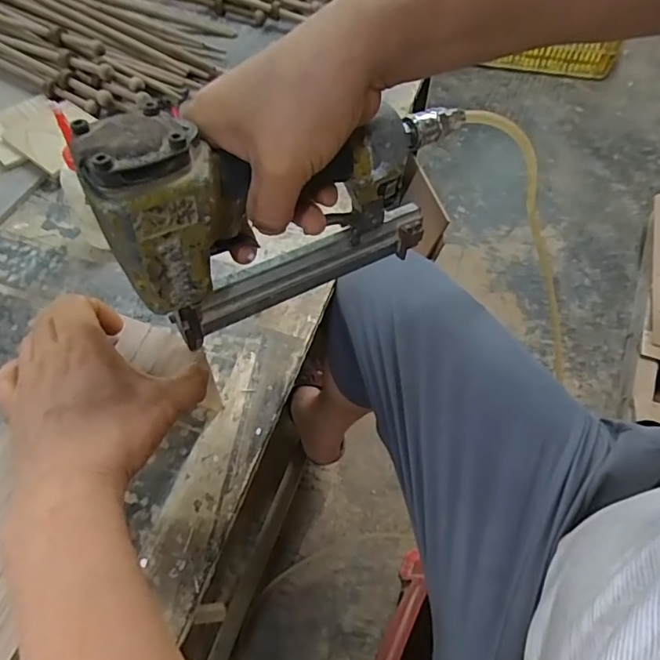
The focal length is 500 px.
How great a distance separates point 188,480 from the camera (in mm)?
427

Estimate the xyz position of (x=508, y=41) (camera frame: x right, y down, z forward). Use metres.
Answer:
(0.097, -0.157, 0.273)

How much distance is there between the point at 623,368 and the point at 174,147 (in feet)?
4.08

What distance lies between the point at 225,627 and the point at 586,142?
1689 mm

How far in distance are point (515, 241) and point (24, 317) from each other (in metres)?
1.25

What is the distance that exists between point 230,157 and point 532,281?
1.22 meters

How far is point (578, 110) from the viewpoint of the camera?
165.4 centimetres

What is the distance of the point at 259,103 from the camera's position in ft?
0.82

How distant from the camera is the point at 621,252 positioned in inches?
54.58

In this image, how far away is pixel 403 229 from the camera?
40.1cm

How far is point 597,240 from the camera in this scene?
1416 millimetres

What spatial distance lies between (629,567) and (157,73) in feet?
2.31

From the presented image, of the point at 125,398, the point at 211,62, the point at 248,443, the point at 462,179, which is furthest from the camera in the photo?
the point at 462,179

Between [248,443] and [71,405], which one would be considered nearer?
[71,405]

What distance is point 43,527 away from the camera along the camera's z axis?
0.785 ft

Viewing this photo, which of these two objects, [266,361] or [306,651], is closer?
[266,361]

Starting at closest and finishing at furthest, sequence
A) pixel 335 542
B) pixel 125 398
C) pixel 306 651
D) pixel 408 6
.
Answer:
pixel 408 6 → pixel 125 398 → pixel 306 651 → pixel 335 542

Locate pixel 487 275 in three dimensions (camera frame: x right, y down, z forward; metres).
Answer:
(0.422, -0.145, 1.339)

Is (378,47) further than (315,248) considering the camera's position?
No

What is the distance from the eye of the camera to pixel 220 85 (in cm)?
25.6

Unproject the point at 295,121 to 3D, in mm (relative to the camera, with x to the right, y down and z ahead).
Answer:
(-17, -104, 250)

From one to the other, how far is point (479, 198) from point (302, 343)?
114.6cm

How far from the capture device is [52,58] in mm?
619
